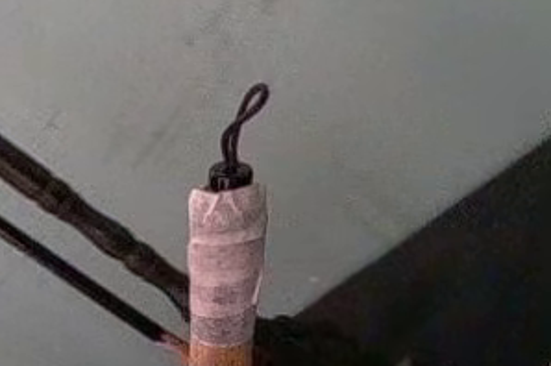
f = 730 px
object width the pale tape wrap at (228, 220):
14 mm.
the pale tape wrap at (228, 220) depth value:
130 mm.
